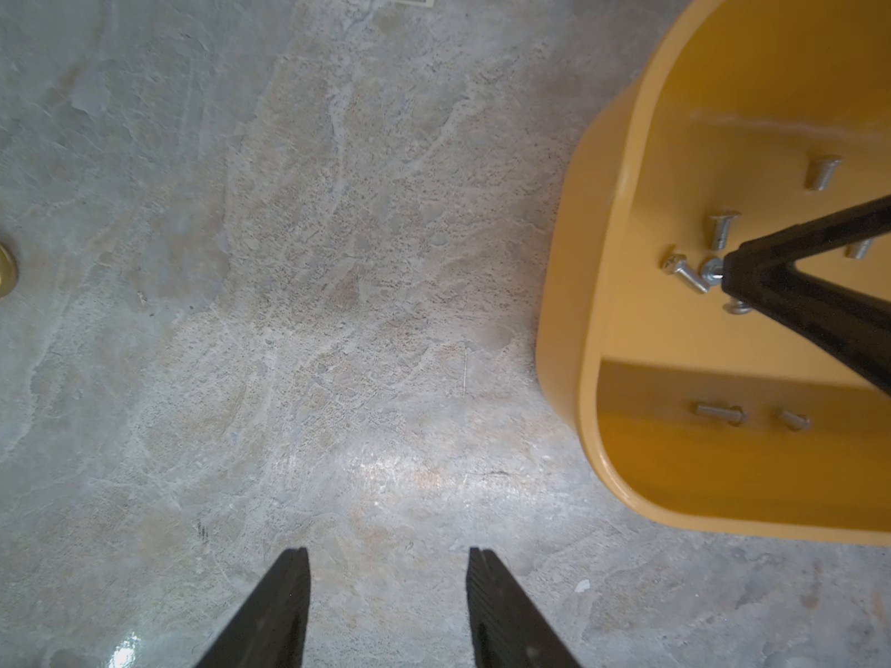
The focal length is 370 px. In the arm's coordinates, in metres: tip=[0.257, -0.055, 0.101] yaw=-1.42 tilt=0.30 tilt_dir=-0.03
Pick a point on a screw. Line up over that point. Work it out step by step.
Screw: at (674, 265)
Spot straight below the gripper: (381, 424)
Gap right in the image ≈ 0.134 m
Gap up in the image ≈ 0.071 m
Image right, in the arm's axes = (cos(yaw), sin(yaw)) = (cos(-1.42), sin(-1.42)) = (0.150, -0.989)
Image up, in the arm's axes = (-sin(yaw), cos(yaw)) = (0.989, 0.150)
Move = gap right × image right + gap up × image up = 0.134 × (0.150, -0.989) + 0.071 × (0.989, 0.150) = (0.090, -0.122) m
New position = tip + move = (0.257, -0.055) + (0.090, -0.122) = (0.347, -0.177) m
Distance to move = √(0.090² + (-0.122)²) = 0.152 m
Lined up to begin with (within 0.02 m)? 0.152 ≥ 0.02, so no
